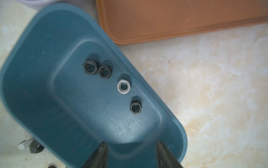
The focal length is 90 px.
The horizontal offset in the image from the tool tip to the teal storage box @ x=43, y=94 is 15.6 cm to the left.
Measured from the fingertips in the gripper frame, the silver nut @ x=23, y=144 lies 22.9 cm to the left, 9.6 cm down and 6.3 cm forward.
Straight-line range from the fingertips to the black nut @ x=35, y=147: 23.2 cm.
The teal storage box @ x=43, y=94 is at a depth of 16.4 cm.
